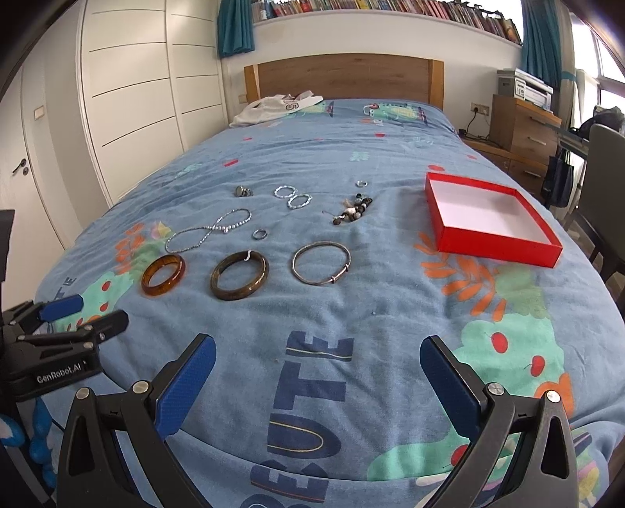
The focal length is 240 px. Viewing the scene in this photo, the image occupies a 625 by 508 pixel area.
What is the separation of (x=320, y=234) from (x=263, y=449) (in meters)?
0.26

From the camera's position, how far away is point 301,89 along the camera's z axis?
4.989ft

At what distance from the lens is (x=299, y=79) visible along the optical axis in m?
1.47

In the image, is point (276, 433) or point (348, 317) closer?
point (276, 433)

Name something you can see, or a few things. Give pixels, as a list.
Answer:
- bookshelf [390,8]

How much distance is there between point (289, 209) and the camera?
0.38 m

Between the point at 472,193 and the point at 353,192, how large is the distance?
24.3 centimetres

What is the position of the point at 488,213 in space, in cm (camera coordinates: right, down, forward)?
(30.6, -9.6, 34.8)

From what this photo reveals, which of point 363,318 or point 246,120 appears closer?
point 363,318

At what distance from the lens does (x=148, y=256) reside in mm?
330

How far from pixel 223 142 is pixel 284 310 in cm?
100.6

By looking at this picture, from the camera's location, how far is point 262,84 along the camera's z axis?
153.7 centimetres

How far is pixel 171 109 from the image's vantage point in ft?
3.71

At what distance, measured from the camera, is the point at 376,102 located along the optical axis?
1233mm

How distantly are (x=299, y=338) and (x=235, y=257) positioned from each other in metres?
0.15

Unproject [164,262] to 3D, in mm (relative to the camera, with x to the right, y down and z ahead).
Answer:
(-234, -7, 314)

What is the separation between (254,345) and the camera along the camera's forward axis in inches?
8.28
